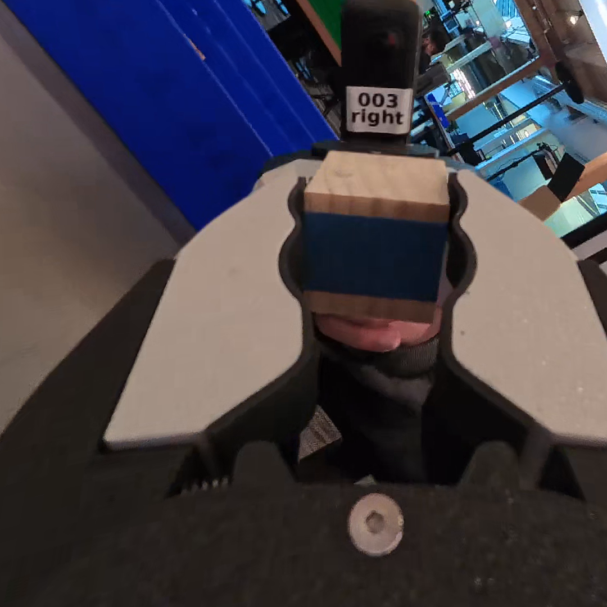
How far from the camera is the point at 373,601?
5.0 cm

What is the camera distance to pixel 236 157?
0.352 meters

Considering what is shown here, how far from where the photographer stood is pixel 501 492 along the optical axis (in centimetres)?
5.4

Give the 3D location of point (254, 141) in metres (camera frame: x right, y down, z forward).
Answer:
(-0.036, -0.126, 0.338)

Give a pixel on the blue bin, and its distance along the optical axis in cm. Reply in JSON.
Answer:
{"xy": [147, 44], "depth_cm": 31.8}

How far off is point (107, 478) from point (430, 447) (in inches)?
17.19

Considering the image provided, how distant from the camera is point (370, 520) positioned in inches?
2.25

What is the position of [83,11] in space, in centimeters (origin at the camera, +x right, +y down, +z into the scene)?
(-15.6, -21.2, 31.8)

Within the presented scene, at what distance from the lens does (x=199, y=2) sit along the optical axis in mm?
468

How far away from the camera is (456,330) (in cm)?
7.6

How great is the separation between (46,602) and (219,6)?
1.802 feet

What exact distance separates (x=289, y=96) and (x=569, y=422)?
1.711 feet

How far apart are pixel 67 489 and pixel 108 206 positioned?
30.5 cm

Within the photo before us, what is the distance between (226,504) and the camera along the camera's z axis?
0.059 m

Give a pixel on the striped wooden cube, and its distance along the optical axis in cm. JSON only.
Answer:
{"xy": [375, 248], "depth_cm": 12.2}

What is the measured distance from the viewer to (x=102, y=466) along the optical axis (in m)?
0.069
